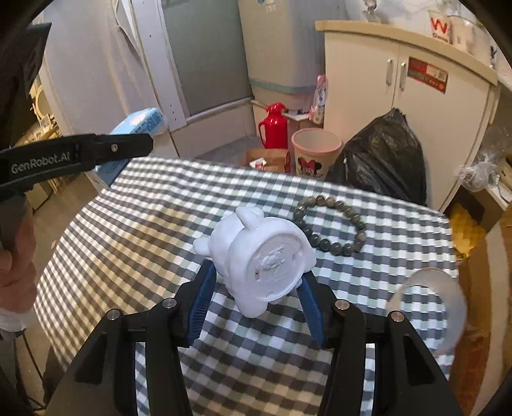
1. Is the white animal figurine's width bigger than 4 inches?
no
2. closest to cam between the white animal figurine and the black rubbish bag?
the white animal figurine
